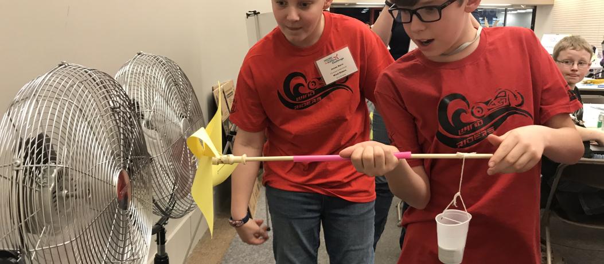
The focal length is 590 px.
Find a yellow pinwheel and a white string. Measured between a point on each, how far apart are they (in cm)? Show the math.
Yellow pinwheel: at (205, 168), depth ~ 110.9 cm
White string: at (460, 181), depth ~ 110.7 cm
Difference across the image ~ 48.4 cm
Depth difference = 110.9 - 110.7 = 0.2 cm
Straight-line distance = sqrt(difference across the image**2 + depth difference**2) = sqrt(48.4**2 + 0.2**2) = 48.4 cm
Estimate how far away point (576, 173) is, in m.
2.060
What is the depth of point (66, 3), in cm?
153.4
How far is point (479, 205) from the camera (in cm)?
114.4
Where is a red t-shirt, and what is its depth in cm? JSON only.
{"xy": [311, 107], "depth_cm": 143.2}
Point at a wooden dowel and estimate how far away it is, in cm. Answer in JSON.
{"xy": [332, 158], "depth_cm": 107.0}
